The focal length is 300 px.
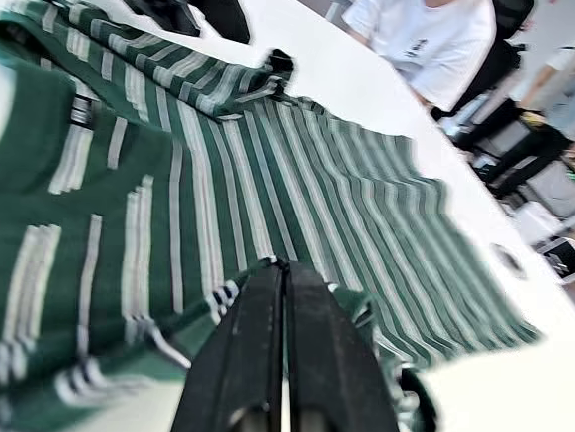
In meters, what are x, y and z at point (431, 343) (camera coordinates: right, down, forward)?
(0.111, 0.098, 0.225)

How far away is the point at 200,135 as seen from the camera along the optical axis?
0.783 ft

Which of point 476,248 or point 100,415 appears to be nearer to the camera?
point 100,415

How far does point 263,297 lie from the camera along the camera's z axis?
7.4cm

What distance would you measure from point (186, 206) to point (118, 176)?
0.127ft

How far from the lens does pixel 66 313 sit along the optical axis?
0.399ft

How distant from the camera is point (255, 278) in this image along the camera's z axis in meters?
0.084

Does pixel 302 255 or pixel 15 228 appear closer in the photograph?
pixel 15 228

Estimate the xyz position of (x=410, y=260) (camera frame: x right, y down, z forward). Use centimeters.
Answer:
(11.5, 4.2, 28.0)

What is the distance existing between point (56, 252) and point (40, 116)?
0.077 meters

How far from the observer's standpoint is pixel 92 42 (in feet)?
0.788

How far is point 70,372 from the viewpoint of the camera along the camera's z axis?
11.0 cm

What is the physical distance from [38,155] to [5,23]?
0.115 metres

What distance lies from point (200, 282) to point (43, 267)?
6.6 centimetres

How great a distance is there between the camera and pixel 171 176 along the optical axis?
19.3 centimetres

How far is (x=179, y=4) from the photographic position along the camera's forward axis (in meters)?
0.256

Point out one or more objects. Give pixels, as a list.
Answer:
- cloth (217, 293)

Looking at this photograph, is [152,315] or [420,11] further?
[420,11]
